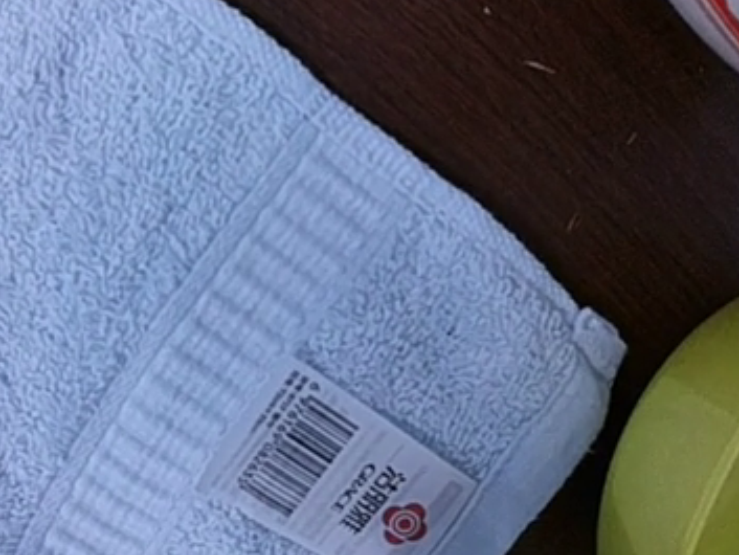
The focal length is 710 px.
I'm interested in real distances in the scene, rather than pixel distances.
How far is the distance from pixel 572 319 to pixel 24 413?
10.6 centimetres

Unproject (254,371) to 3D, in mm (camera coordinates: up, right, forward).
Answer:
(-17, -21, 125)

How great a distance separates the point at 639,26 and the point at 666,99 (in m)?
0.017

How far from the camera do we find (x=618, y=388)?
0.147 m

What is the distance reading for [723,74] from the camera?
145mm

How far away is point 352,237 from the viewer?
0.127m

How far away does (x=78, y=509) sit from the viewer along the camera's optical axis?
0.120 m

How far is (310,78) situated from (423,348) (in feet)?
0.177

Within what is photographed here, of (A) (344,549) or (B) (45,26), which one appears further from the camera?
(A) (344,549)

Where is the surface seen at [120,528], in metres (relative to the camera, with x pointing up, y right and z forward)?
(-0.047, -0.047, 0.122)

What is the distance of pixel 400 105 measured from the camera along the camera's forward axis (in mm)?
127

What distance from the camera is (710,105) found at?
0.475 ft

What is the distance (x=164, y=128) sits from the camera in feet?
0.381

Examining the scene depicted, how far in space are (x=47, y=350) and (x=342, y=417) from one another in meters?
0.055

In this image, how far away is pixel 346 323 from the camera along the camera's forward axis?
128 millimetres

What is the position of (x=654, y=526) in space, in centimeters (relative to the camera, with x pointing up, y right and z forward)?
(-4.2, 4.8, 10.7)

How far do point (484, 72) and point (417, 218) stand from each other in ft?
0.103

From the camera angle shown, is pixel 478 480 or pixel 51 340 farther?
pixel 478 480

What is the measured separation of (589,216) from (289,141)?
63 mm

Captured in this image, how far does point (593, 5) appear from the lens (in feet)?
0.441
